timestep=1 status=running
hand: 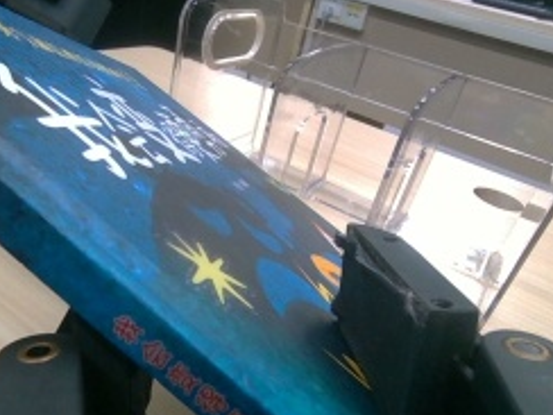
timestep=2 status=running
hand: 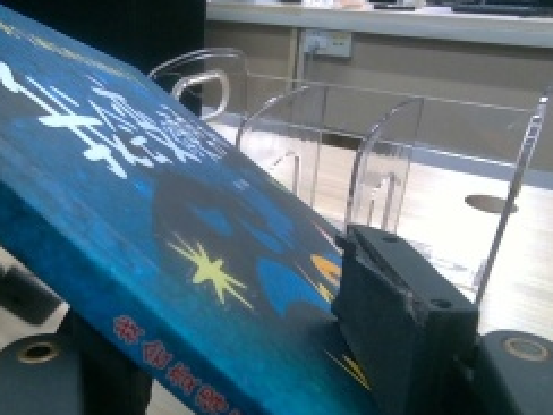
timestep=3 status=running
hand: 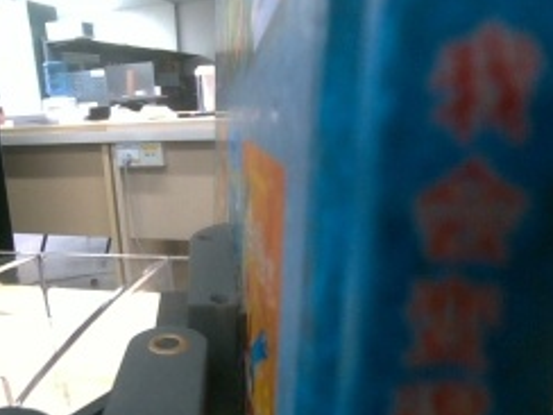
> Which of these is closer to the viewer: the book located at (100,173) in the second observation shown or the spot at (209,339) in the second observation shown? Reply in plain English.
Should be the spot at (209,339) in the second observation shown.
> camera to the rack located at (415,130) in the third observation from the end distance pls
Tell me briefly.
Close to 28.9 cm.
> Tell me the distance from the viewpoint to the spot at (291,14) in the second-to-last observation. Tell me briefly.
Looks like 170.7 cm.
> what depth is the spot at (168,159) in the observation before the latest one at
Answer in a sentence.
I'd estimate 15.9 cm.
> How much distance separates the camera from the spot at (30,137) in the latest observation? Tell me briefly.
About 157.2 cm.
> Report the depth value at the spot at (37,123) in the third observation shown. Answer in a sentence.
The spot at (37,123) in the third observation shown sits about 163.2 cm away.
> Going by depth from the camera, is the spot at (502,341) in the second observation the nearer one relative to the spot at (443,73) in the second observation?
Yes.
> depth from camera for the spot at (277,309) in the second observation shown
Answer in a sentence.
The camera is 9.6 cm from the spot at (277,309) in the second observation shown.
